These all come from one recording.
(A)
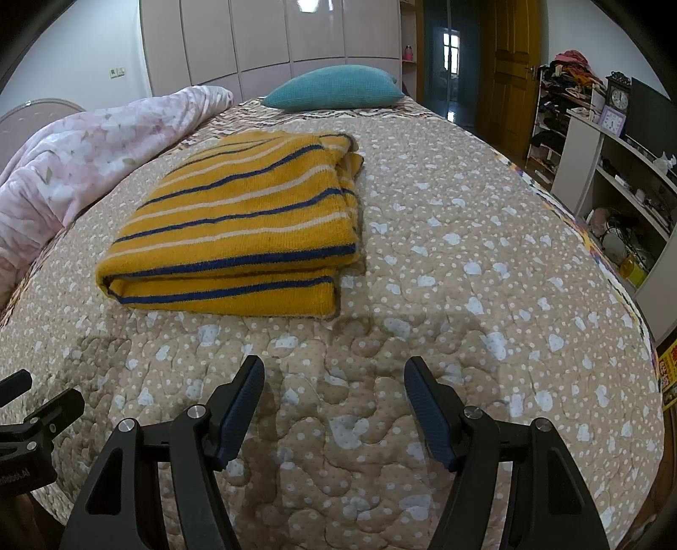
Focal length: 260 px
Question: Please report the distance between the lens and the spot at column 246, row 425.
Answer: roughly 8.4cm

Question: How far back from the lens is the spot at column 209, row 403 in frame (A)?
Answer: roughly 7.9cm

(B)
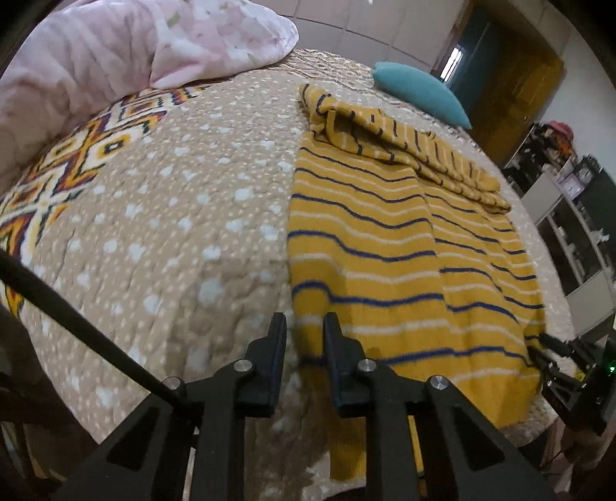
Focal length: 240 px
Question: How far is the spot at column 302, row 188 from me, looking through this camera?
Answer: roughly 19.4cm

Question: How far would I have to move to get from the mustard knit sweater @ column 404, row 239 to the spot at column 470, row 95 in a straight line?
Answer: roughly 366.3cm

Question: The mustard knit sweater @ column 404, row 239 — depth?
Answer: roughly 19.0cm

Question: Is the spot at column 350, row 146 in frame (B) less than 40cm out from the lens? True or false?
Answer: true

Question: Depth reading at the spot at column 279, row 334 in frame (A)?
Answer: roughly 14.6cm

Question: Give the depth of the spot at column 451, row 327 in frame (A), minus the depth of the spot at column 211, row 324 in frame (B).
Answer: 2.1cm

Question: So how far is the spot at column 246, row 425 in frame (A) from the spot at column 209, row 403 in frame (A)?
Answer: roughly 1.6cm

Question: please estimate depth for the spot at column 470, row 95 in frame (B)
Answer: roughly 207.2cm

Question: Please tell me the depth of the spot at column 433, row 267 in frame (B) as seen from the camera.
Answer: roughly 15.9cm

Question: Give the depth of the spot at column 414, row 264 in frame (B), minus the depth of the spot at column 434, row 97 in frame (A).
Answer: -212.2cm

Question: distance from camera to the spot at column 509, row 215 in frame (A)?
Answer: roughly 20.7cm

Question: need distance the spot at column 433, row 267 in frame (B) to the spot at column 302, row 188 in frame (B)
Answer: roughly 12.4cm

